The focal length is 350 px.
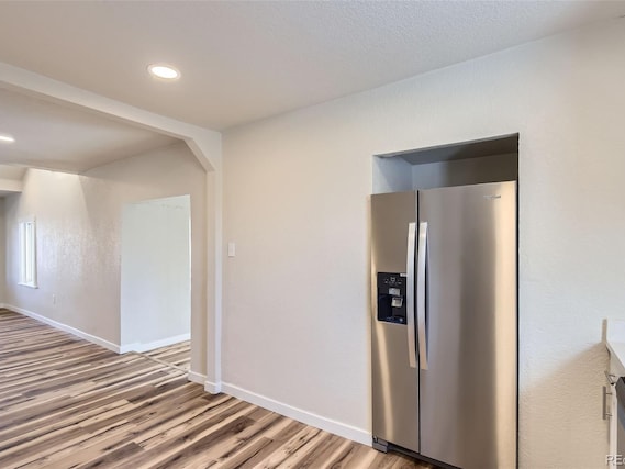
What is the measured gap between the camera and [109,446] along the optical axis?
8.00 ft

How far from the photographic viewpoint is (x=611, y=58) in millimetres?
1597

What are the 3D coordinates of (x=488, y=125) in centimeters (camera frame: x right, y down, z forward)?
(100, -62, 193)

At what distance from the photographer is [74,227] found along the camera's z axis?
5.44 metres

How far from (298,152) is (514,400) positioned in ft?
7.02

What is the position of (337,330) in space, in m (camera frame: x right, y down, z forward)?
(0.18, 0.69, 2.50)

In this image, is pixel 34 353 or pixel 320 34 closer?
pixel 320 34

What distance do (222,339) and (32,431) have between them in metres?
1.48

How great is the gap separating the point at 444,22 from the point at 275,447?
8.89 feet

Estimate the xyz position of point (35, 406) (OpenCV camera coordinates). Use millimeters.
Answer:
(-2395, 1494, 3099)

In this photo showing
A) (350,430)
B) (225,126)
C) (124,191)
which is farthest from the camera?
(124,191)

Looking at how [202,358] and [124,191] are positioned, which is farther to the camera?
[124,191]

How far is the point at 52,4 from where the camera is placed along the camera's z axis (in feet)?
5.06

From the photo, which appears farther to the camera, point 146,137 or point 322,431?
point 146,137

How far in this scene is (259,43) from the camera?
1.80 m

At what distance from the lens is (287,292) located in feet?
9.12

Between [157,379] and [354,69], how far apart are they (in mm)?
3503

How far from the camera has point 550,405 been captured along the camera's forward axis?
1723mm

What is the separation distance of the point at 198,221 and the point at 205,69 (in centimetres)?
174

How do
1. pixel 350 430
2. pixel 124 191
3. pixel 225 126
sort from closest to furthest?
pixel 350 430
pixel 225 126
pixel 124 191

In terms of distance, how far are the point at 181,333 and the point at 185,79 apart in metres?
4.04

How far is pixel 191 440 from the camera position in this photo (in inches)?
97.7

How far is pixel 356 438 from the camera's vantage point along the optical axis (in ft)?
7.86
